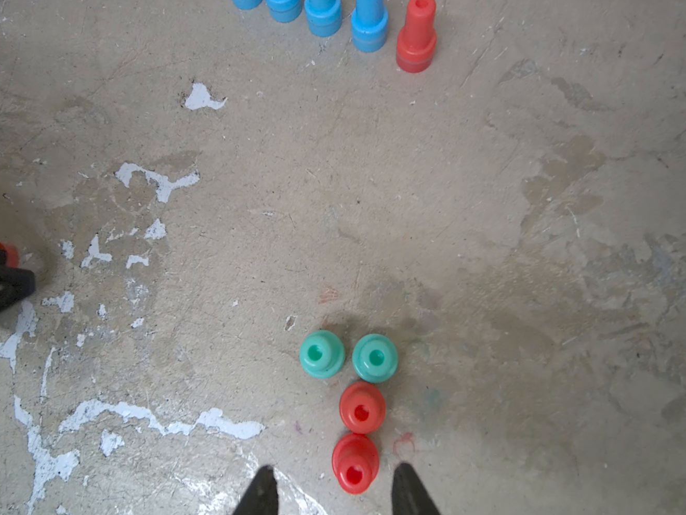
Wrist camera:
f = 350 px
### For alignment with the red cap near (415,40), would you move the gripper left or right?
Confirmed: right.

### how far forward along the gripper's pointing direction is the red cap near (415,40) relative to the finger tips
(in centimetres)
20.7 centimetres along the approach axis.

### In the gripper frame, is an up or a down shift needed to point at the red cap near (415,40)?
It's up in the gripper's frame.

